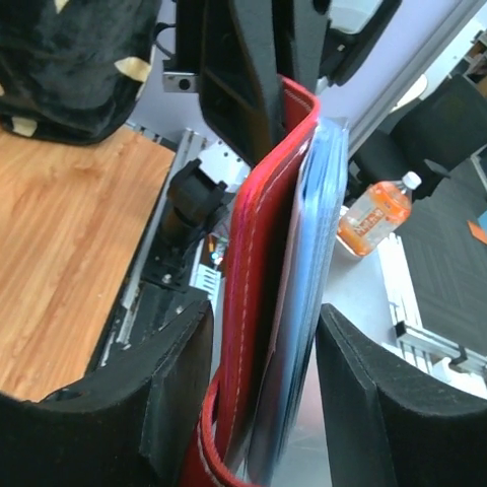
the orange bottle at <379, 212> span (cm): 20
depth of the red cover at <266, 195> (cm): 9
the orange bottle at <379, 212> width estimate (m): 0.09
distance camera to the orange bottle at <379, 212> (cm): 86
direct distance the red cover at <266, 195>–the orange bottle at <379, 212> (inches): 32
